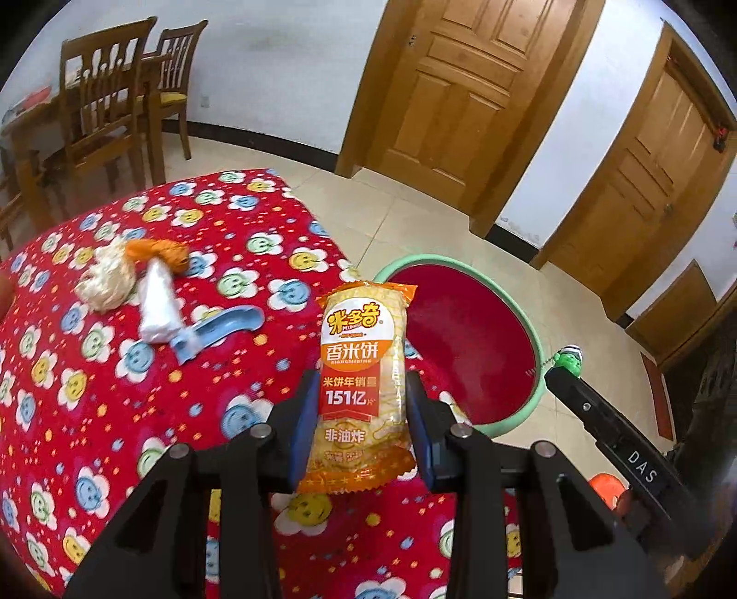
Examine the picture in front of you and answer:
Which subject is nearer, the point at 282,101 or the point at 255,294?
the point at 255,294

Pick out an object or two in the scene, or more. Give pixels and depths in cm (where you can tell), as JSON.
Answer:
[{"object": "bench", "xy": [92, 414]}, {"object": "rice cracker packet", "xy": [362, 373], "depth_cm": 11.2}, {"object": "red basin", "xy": [465, 341], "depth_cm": 44.9}]

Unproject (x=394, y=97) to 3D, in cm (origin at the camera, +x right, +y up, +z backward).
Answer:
(17.2, 121.7, -133.5)

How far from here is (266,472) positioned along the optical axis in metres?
0.063

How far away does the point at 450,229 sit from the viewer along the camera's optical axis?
4.997 feet

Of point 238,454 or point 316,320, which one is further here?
point 316,320

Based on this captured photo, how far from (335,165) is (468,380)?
1.498 m

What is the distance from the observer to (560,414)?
0.907 meters

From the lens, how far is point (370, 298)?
13.1 centimetres

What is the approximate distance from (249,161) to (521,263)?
1775mm

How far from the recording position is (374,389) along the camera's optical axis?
0.353ft

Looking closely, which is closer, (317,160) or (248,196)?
(248,196)

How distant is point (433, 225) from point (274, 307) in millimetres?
1410

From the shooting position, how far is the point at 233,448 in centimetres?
6.6

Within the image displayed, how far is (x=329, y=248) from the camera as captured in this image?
29.1 cm

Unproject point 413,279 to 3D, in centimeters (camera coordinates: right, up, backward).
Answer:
(6.5, 3.3, -37.6)

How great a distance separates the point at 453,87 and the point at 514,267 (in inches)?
43.60

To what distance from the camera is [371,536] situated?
13.7cm
